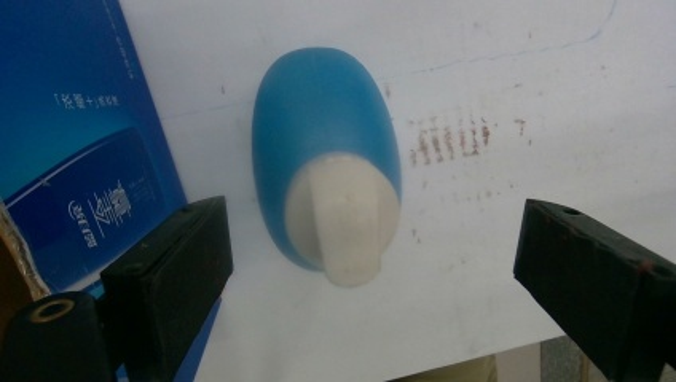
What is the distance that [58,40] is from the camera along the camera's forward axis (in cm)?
15.6

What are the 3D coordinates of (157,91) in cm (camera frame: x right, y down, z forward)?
(-13.1, -7.3, 25.1)

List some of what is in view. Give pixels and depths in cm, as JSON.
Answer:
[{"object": "flat blue packet", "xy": [72, 126], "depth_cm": 15.1}]

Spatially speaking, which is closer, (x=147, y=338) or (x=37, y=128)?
(x=147, y=338)

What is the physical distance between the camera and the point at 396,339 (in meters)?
0.343

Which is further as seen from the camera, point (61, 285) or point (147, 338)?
point (61, 285)

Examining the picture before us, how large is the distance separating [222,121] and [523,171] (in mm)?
263

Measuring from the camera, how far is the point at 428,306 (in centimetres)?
33.7

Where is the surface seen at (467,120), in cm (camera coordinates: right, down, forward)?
(11.0, -5.9, 29.0)

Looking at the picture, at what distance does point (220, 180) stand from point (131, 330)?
219 mm

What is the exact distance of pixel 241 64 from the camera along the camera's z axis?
9.95 inches

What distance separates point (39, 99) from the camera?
0.134m

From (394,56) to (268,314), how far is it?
246 mm

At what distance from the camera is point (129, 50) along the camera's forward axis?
0.754ft

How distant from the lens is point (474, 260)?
329mm

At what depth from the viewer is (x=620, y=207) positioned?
0.325m

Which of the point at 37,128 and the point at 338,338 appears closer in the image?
the point at 37,128

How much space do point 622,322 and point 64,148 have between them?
0.621 ft
